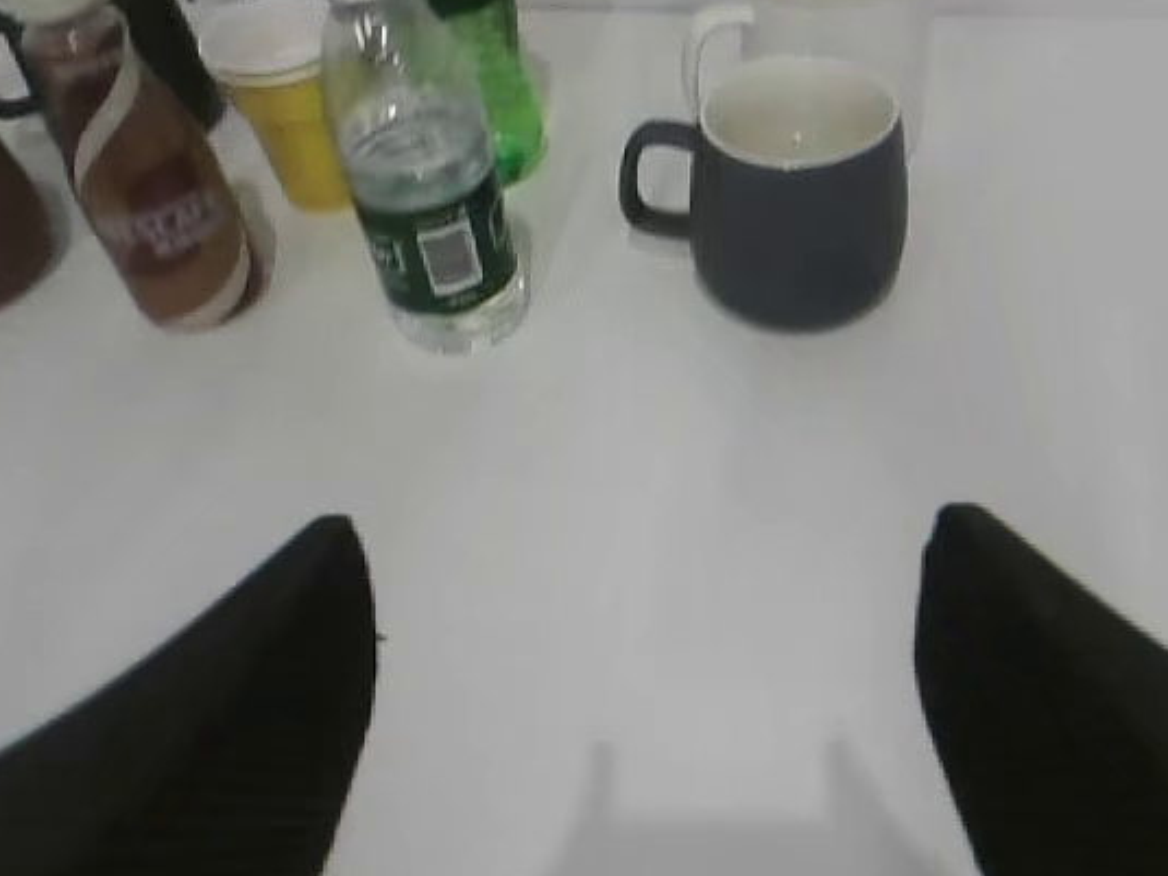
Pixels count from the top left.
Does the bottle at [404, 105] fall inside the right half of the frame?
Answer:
no
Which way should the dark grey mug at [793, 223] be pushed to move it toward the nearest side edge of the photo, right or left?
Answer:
right
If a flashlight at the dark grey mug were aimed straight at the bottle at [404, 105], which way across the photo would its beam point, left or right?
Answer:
left
